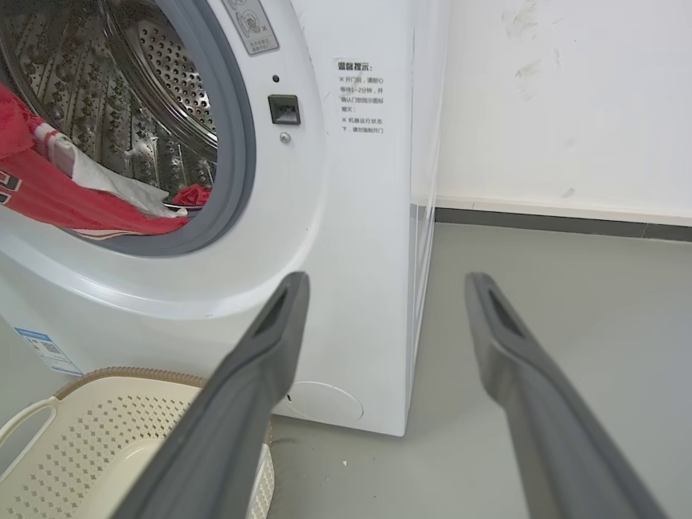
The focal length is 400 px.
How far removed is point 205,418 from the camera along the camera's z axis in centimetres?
7.1

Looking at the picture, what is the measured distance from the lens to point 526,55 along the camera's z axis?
2.443 ft

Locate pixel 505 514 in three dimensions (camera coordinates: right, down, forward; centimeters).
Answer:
(20.8, 33.6, 49.3)

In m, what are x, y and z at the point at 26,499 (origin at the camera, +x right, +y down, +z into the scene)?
(-0.388, 0.292, 0.489)

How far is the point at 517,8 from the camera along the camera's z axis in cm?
70.2

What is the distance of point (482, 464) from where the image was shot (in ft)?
1.793

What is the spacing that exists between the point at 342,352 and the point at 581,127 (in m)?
0.712

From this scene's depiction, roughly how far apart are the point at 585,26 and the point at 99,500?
1112mm

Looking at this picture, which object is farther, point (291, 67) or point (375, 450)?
point (375, 450)

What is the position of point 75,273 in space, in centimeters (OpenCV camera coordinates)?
(-34.4, 1.8, 52.5)

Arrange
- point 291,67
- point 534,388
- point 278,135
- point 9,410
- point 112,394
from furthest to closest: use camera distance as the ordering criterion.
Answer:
point 9,410 → point 112,394 → point 278,135 → point 291,67 → point 534,388

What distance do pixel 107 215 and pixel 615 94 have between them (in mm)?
880

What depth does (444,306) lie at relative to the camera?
2.608 ft

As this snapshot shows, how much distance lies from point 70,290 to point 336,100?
17.62 inches

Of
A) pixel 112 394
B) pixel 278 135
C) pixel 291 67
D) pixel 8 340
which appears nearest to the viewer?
pixel 291 67

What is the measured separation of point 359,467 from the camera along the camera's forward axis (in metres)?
0.564

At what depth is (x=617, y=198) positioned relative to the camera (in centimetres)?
85.0

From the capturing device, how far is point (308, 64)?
0.278m

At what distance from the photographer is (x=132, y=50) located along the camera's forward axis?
2.450 ft

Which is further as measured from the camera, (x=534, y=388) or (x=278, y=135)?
(x=278, y=135)

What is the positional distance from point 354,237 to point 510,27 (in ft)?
2.126

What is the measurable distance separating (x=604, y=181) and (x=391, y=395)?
71.7 centimetres

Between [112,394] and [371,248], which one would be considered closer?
[371,248]
